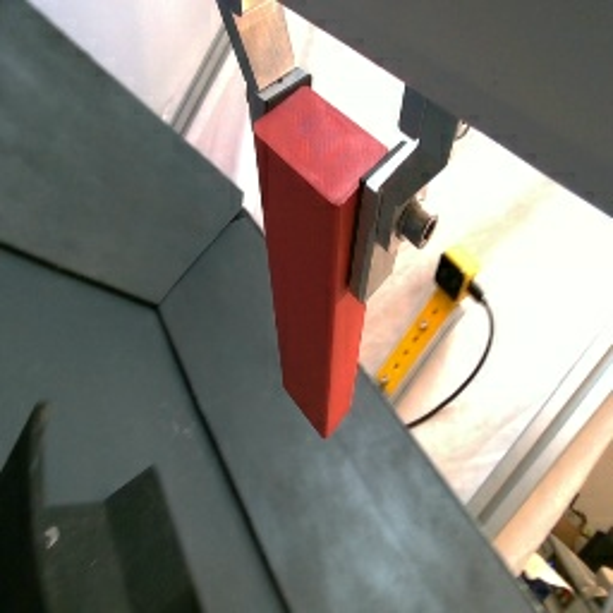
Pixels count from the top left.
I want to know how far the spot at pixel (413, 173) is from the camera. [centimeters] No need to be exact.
The depth is 10 cm.

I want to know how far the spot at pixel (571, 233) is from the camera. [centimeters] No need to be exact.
The depth is 48 cm.

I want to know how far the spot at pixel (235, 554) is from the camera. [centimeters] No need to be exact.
The depth is 35 cm.

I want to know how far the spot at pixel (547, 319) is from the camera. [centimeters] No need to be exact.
The depth is 48 cm.

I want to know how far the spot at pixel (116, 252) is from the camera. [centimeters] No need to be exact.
The depth is 49 cm.

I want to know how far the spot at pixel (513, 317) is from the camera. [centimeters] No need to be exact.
The depth is 50 cm.

